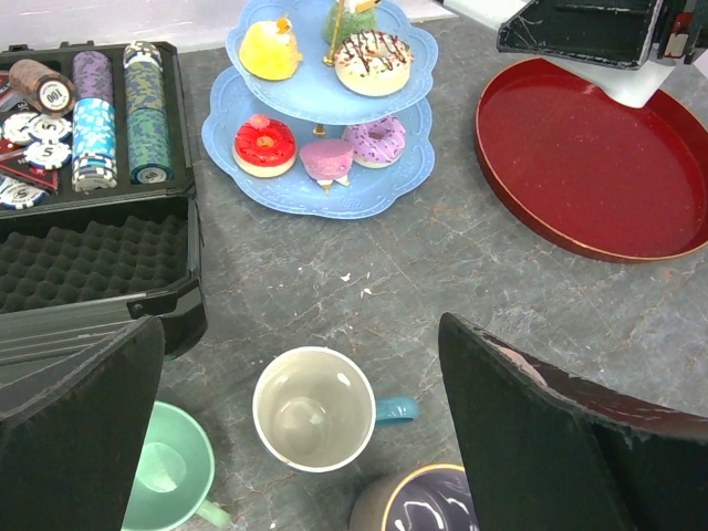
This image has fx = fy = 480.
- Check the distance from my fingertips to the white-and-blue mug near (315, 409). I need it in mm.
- ~282mm.
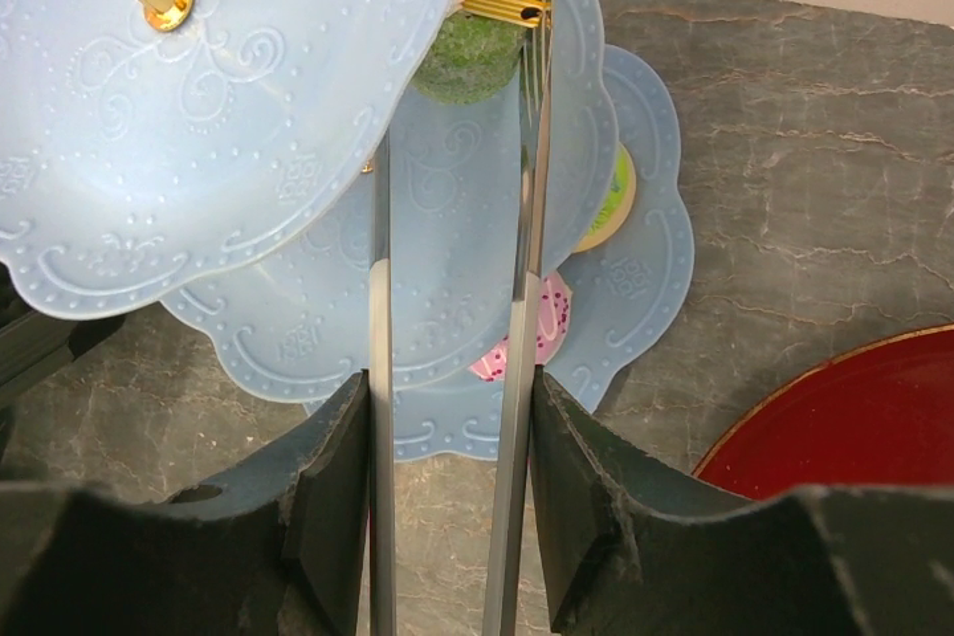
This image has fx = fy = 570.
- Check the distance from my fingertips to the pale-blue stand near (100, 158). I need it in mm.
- ~102mm.
